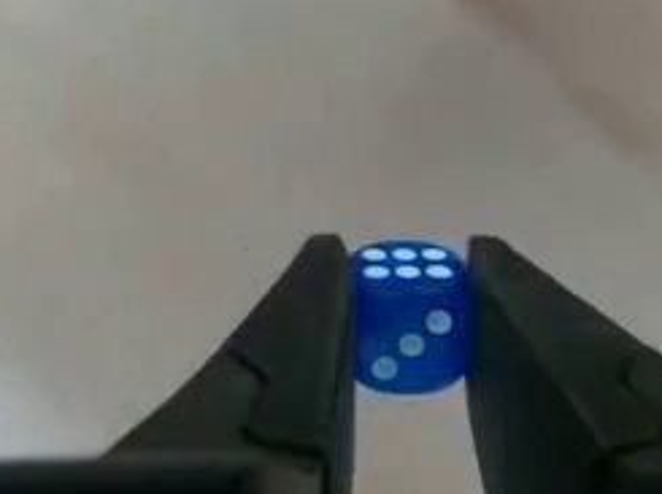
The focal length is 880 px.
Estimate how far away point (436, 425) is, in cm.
14.1
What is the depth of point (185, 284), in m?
0.136
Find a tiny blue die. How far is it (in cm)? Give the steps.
Pixel: (406, 317)
Edge pixels: (410, 241), (410, 395)
Span in pixels = 395 - 241 = 154 px
True span ≈ 1.8 cm
Distance = focal length · true span / span in pixels = 880 · 1.8 / 154 = 10.3 cm
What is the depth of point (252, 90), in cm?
12.7
